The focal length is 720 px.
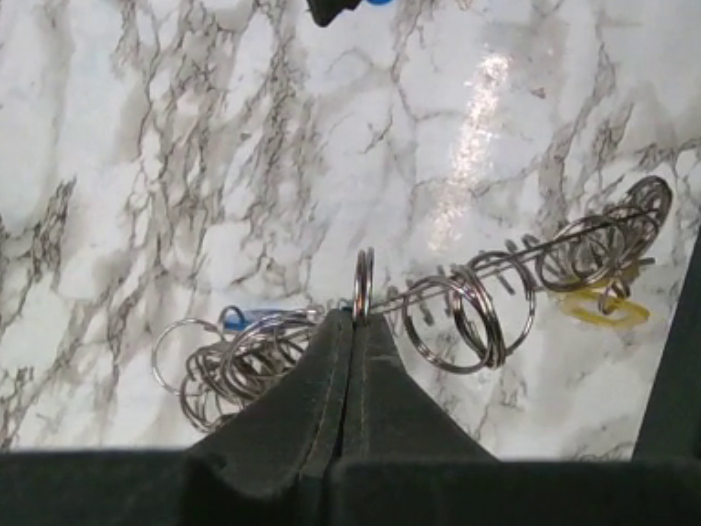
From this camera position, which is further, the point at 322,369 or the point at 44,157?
the point at 44,157

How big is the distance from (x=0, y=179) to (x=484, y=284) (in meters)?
0.327

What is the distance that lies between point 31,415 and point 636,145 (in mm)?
397

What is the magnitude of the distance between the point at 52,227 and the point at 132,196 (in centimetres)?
5.8

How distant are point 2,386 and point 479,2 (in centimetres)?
38.2

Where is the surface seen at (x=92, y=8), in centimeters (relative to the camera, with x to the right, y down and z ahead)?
(-17.8, -17.6, 49.4)

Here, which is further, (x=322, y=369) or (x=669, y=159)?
(x=669, y=159)

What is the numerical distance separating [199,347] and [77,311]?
86 mm

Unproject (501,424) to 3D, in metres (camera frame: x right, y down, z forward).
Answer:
(0.083, 0.088, 0.391)

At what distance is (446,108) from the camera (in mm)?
429

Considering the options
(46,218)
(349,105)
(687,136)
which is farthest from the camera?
(46,218)

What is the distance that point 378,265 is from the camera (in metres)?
0.421

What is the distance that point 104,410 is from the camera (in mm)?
441

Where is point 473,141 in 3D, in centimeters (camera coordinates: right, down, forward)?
(7.4, -7.2, 42.2)

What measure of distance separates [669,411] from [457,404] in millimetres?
113

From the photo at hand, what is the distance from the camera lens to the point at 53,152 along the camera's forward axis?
480mm

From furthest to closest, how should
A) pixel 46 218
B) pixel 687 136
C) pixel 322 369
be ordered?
pixel 46 218, pixel 687 136, pixel 322 369

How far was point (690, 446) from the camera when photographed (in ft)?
1.216

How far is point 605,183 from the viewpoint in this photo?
1.316 feet

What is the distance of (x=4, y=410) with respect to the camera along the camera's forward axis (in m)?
0.455

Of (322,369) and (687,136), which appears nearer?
(322,369)

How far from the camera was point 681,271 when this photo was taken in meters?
0.384

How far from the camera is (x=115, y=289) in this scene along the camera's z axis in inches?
17.86
